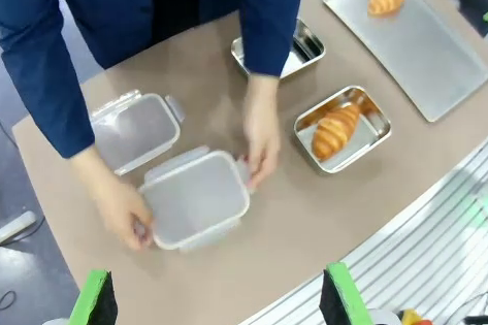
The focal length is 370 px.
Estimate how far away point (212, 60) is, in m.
0.797
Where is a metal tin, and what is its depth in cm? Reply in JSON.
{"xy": [373, 128], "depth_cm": 73.8}
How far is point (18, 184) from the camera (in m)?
1.625
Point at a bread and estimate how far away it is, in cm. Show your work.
Pixel: (336, 126)
Opposite edges: (322, 117), (347, 141)
Size in the image = √((347 - 322)² + (141 - 117)²) = 35 px
Real size ≈ 6.7 cm
Distance from the camera = focal length · real size / size in the image = 370 · 6.7 / 35 = 70.8 cm
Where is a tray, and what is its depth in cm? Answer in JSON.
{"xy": [437, 69], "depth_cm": 79.7}
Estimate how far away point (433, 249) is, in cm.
79.9
